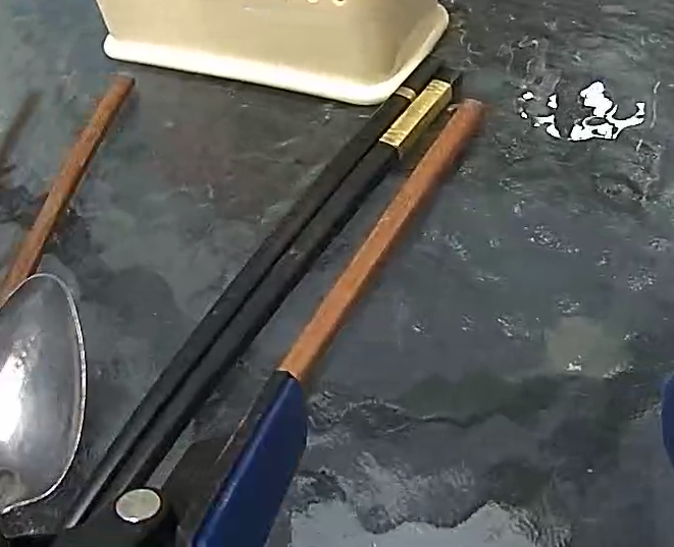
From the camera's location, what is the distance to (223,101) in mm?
212

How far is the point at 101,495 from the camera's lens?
13.5 cm

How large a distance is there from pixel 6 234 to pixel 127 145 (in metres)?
0.053

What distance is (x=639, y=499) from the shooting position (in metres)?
0.117

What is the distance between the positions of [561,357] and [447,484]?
4.1cm

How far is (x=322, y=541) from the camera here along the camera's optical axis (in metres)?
0.125

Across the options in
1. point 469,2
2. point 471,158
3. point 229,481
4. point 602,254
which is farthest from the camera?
point 469,2

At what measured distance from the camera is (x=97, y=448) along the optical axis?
143 millimetres

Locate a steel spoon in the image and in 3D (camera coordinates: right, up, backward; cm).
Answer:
(26, 382), at (-7.6, -2.7, -13.6)

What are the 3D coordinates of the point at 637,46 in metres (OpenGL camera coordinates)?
(0.111, 0.086, -0.205)

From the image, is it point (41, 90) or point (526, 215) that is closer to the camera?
point (526, 215)

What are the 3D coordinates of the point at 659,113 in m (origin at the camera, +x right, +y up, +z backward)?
(0.105, 0.053, -0.182)

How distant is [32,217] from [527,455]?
16.7cm

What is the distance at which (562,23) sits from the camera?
21.7 centimetres

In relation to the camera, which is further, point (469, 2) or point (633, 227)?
point (469, 2)

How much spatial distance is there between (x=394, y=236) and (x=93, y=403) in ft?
0.296

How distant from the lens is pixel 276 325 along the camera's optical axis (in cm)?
15.7

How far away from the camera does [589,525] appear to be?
0.117 m
